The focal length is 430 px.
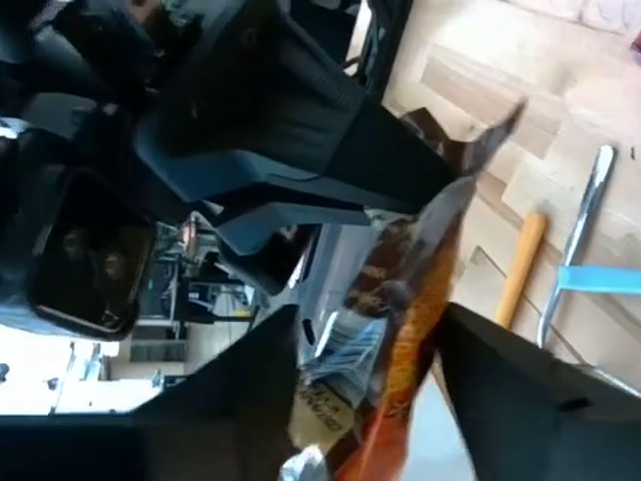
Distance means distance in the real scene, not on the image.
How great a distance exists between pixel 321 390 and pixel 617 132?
0.263 m

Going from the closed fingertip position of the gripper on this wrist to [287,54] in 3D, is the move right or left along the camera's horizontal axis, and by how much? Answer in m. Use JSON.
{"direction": "left", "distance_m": 0.022}

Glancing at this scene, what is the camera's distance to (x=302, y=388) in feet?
0.322

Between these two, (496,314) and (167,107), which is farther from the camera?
(496,314)

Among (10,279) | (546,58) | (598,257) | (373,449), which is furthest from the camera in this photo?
(546,58)

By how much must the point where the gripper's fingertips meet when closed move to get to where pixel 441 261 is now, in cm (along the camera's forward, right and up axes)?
(-1.6, 1.4, 1.6)

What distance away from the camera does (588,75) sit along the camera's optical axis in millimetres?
281

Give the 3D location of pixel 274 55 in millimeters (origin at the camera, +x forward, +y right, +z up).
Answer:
(121, -13, 51)

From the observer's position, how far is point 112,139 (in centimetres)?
13.2

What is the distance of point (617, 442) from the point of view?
47 mm

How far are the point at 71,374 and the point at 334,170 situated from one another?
4.600 metres

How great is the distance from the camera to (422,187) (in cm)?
11.0

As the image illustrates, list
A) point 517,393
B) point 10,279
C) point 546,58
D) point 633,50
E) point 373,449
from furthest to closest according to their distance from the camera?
point 546,58 → point 633,50 → point 10,279 → point 373,449 → point 517,393

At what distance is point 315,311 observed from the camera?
0.609 meters

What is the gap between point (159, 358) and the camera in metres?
4.337

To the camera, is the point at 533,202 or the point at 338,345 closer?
the point at 338,345

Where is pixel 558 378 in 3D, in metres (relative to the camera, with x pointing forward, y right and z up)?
(0.065, 0.037, -0.021)

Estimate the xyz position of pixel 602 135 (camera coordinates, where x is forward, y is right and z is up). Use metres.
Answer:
(0.268, 0.179, 0.066)

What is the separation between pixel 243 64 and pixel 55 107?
2.34 inches

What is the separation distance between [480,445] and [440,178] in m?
0.063

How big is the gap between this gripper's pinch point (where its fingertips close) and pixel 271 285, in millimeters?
92

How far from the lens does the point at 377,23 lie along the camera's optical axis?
1.795 ft

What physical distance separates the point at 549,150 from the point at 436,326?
267 millimetres

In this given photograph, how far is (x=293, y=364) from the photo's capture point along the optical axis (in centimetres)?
9.1

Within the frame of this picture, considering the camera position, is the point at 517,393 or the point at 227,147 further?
the point at 227,147

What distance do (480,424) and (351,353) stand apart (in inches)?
1.15

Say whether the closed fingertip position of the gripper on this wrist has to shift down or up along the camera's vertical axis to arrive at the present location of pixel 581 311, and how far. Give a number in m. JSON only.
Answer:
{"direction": "down", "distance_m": 0.026}
